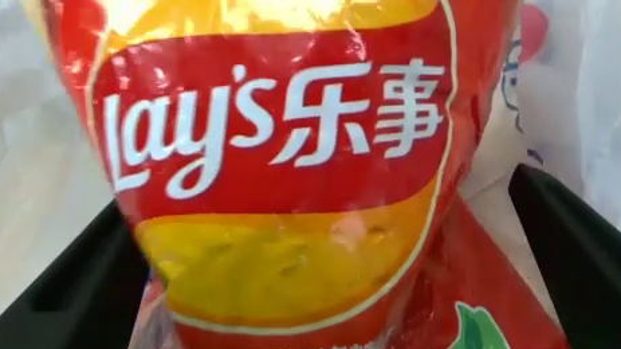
point (x=613, y=69) vs point (x=585, y=244) closest = point (x=585, y=244)
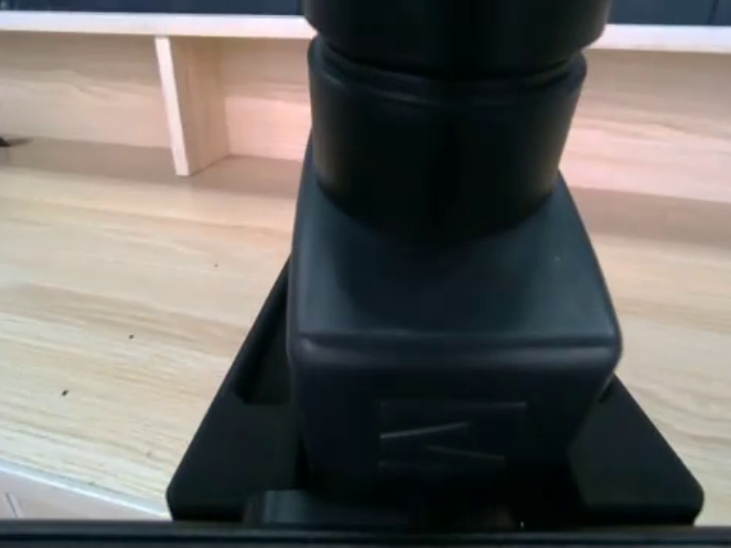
point (x=515, y=471) vs point (x=136, y=498) closest = point (x=515, y=471)
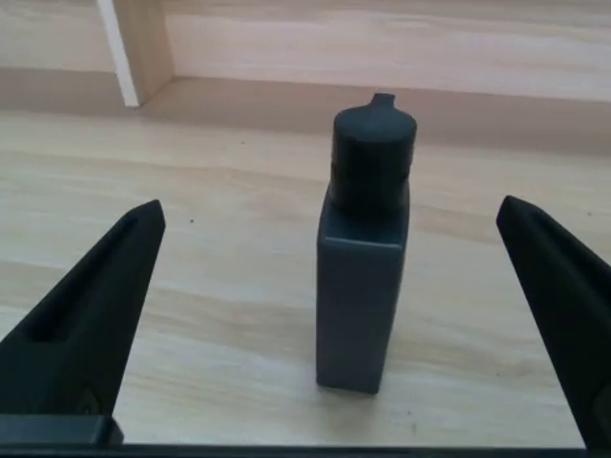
point (x=476, y=204) vs point (x=34, y=42) closest = point (x=476, y=204)
